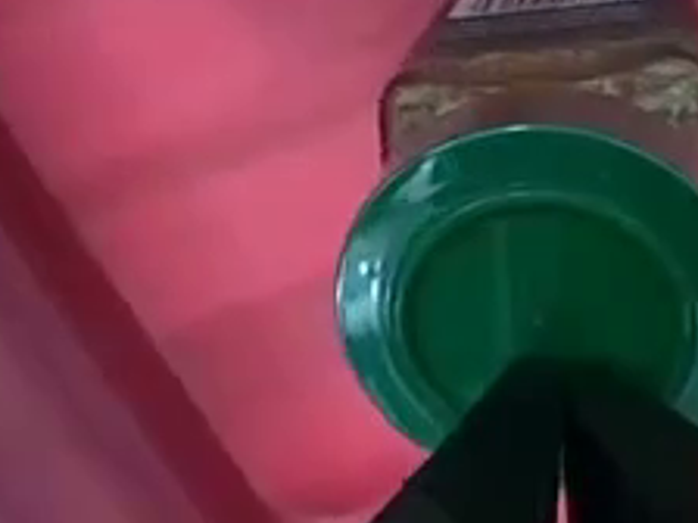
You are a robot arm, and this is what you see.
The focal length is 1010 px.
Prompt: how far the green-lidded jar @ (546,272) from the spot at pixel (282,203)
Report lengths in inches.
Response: 5

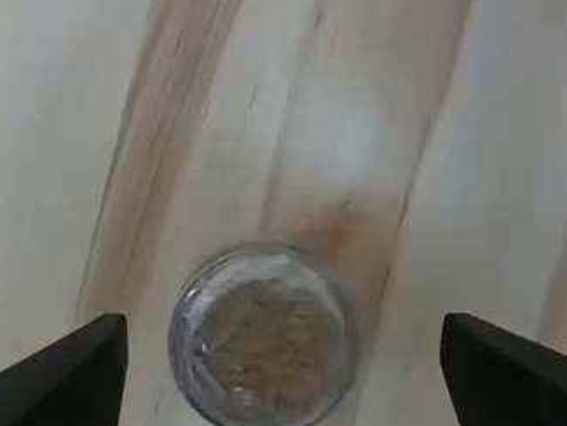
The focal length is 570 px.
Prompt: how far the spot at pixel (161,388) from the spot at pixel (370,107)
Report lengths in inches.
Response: 4

